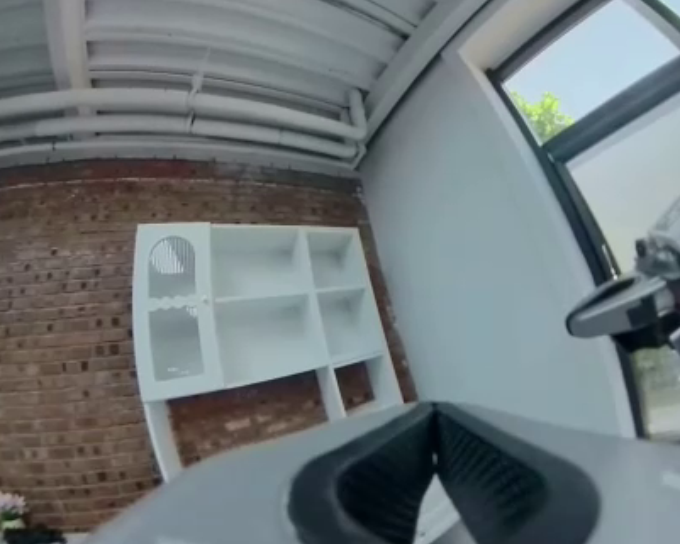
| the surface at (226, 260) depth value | 131.5 cm |
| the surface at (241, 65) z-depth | 133.7 cm |
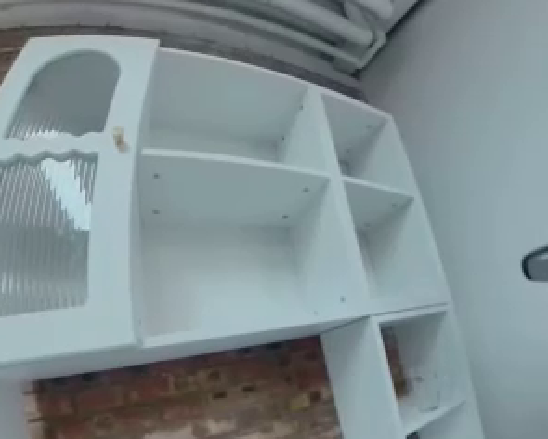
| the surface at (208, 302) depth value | 65.6 cm |
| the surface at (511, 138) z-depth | 78.4 cm |
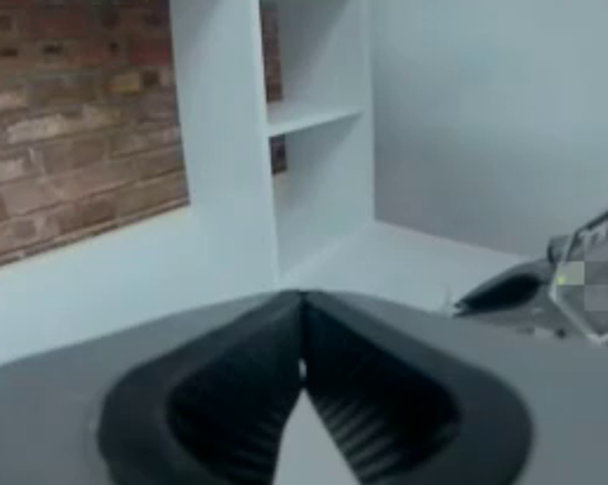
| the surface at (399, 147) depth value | 99.1 cm |
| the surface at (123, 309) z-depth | 53.2 cm |
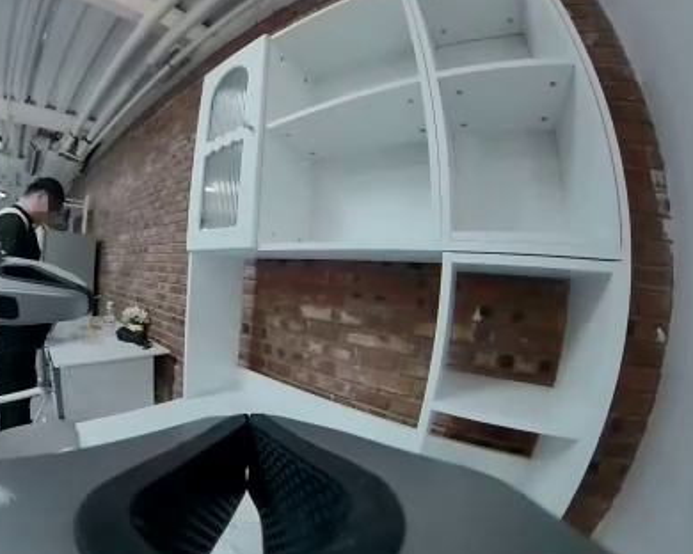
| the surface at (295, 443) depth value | 8.3 cm |
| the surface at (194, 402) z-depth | 72.0 cm |
